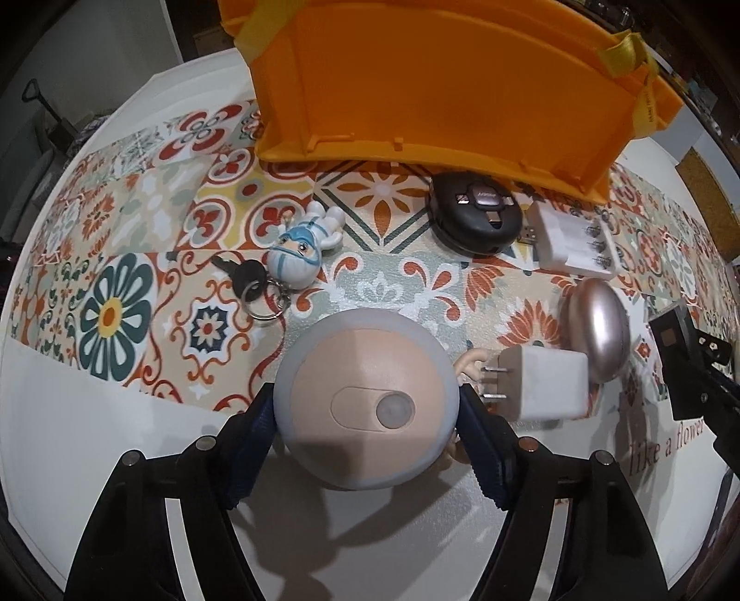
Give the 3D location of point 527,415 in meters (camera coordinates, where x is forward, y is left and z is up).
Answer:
(0.105, -0.071, -0.045)

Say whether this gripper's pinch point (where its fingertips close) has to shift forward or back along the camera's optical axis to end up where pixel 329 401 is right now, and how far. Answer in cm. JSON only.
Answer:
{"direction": "back", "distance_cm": 3.9}

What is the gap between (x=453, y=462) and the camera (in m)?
0.12

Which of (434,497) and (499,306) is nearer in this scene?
(434,497)

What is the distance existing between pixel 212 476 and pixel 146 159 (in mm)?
305

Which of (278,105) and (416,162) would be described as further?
(416,162)

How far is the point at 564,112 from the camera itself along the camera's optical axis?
11.1 centimetres

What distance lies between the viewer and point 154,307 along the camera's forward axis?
0.462 ft

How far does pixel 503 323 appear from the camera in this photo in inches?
5.65

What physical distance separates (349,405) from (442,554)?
0.10 metres

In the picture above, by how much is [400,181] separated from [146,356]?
0.20 m

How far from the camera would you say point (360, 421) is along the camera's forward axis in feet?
0.29

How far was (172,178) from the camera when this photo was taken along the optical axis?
0.18 metres

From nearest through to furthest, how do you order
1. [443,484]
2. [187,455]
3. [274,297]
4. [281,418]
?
[187,455] < [281,418] < [443,484] < [274,297]

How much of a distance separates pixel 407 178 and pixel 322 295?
10.1cm

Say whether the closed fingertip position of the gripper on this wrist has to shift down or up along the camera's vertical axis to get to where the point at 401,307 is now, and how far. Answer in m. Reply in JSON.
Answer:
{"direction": "up", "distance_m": 0.039}

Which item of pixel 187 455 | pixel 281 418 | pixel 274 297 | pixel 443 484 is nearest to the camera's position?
pixel 187 455

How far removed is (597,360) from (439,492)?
10.7cm

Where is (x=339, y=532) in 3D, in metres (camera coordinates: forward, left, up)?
(0.107, 0.013, -0.105)

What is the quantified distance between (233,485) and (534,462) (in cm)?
8.4

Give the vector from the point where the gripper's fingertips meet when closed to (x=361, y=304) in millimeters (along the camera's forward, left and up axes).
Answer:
(14, 2, 40)

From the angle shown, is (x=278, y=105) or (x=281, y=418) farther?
(x=278, y=105)

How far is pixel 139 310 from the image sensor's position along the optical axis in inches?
5.50

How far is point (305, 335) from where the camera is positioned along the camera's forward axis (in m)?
0.10

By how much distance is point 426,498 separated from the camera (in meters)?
0.11

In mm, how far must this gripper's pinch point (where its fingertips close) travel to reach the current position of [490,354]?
66

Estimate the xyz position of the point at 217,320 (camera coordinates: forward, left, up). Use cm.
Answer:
(14.0, 8.1, -0.3)
